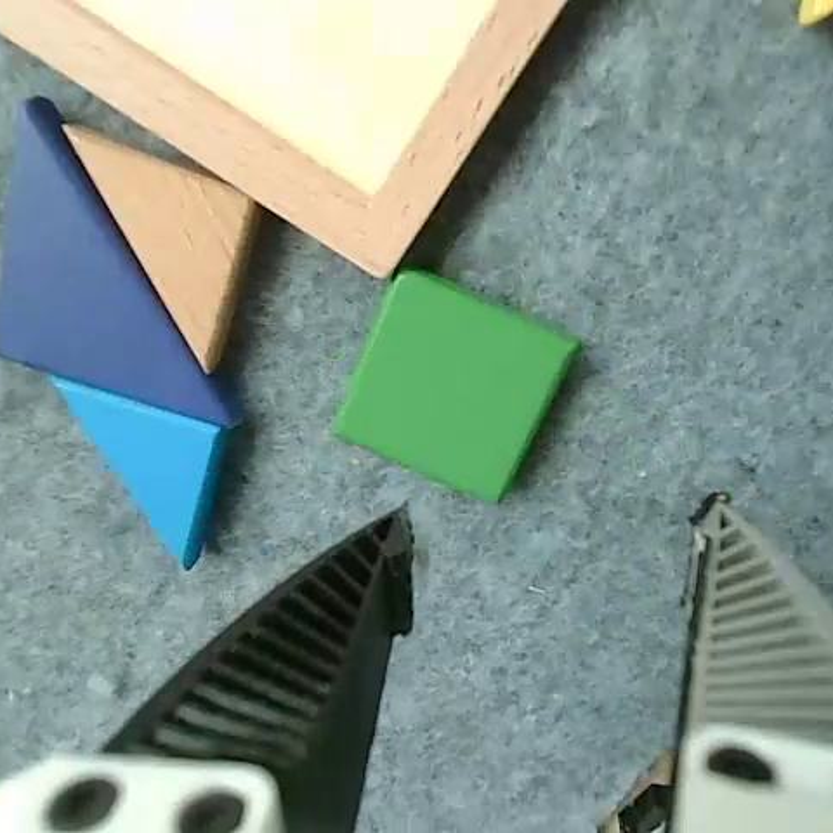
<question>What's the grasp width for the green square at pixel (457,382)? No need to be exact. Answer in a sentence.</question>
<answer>The green square at pixel (457,382) is roughly 0.03 metres across.</answer>
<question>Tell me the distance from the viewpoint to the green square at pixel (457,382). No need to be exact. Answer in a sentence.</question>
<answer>The green square at pixel (457,382) has a depth from the camera of 0.14 metres.</answer>
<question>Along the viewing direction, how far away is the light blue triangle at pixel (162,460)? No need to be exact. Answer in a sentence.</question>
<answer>The light blue triangle at pixel (162,460) sits 0.15 metres from the camera.</answer>
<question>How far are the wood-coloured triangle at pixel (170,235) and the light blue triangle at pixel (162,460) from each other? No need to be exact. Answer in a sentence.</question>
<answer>A string stretched from the wood-coloured triangle at pixel (170,235) to the light blue triangle at pixel (162,460) would measure 0.04 metres.</answer>
